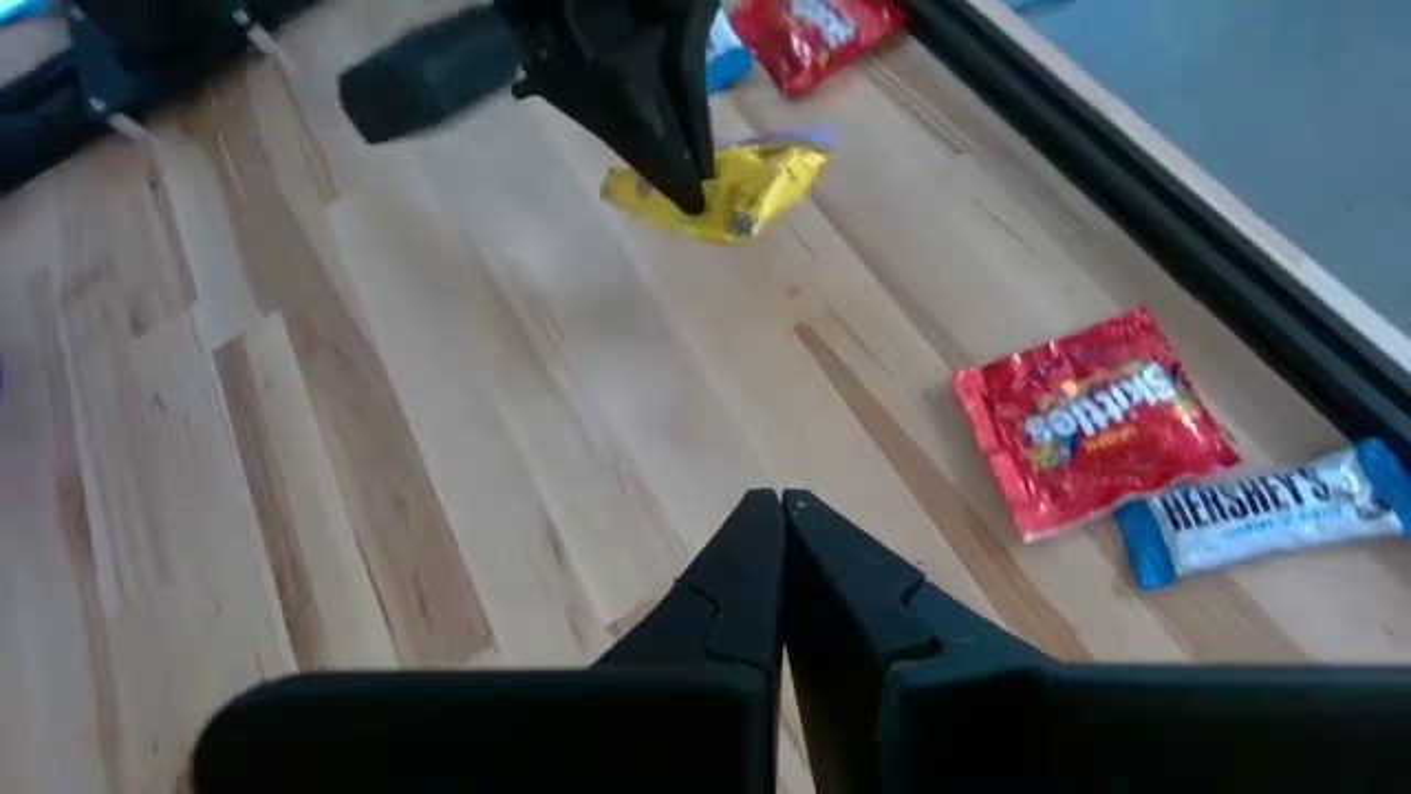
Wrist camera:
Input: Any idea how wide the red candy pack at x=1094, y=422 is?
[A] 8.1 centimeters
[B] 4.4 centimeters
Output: [A]
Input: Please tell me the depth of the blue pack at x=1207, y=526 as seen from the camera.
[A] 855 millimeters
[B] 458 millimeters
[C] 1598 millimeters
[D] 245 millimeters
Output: [D]
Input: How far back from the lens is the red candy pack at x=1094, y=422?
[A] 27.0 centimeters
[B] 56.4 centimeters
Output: [A]
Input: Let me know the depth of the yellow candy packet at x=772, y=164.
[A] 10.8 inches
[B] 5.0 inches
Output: [A]
